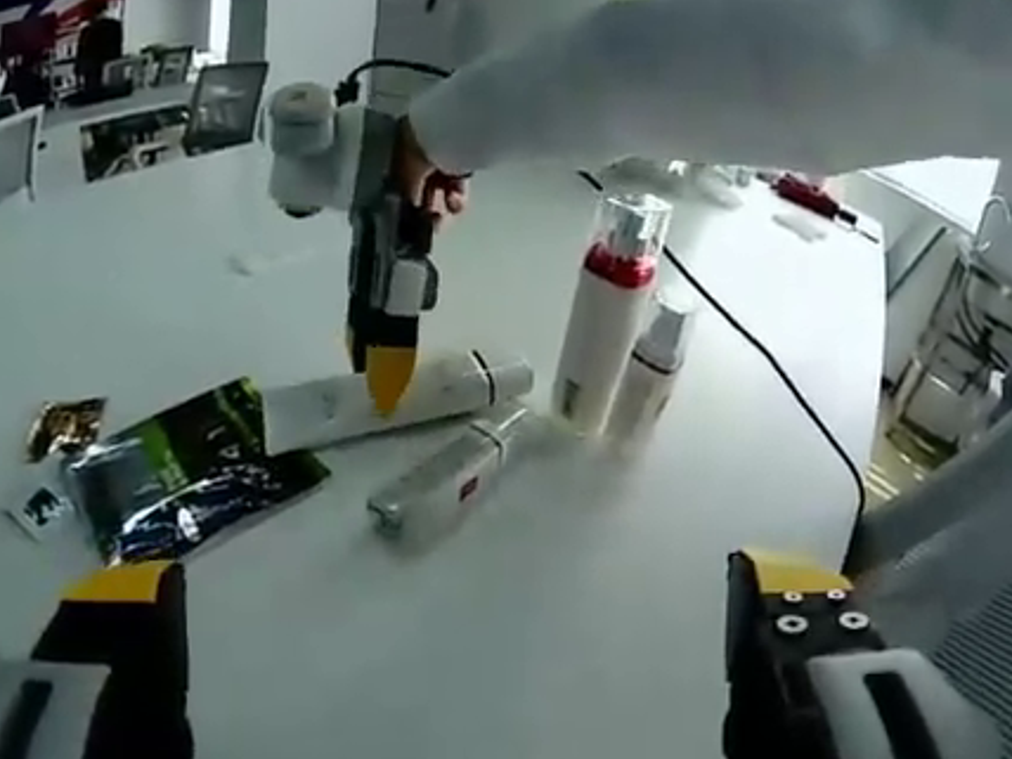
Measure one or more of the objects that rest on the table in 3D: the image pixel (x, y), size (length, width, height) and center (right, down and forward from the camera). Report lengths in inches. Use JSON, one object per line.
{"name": "white bottle", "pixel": [424, 504], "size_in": [4.6, 1.2, 1.1], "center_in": [-1.0, 2.3, 11.4]}

